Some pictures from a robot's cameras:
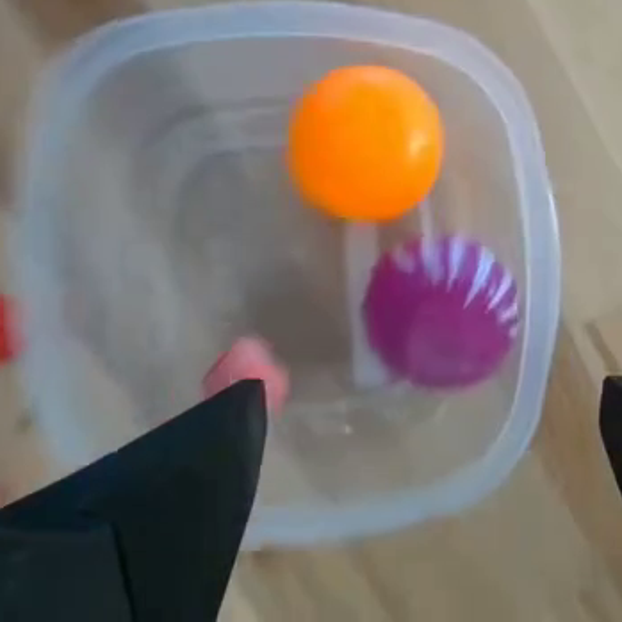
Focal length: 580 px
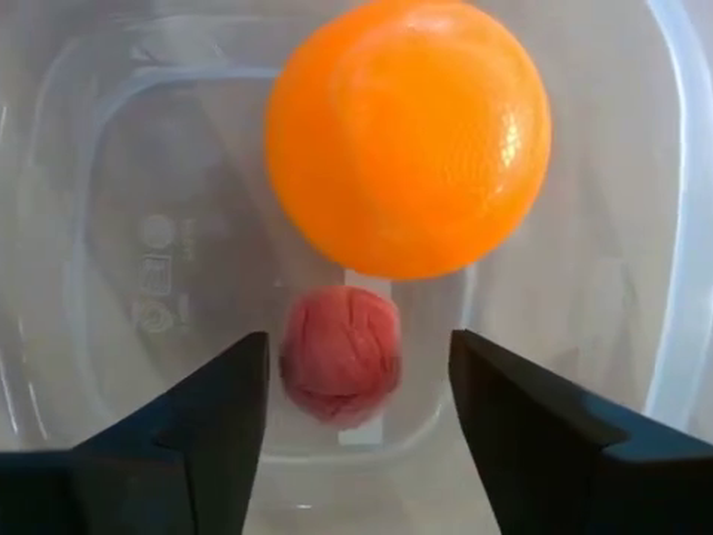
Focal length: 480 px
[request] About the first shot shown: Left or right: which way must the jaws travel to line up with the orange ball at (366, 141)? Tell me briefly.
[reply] Pretty sure it's left.
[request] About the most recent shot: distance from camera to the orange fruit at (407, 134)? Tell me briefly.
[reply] About 3.1 inches.
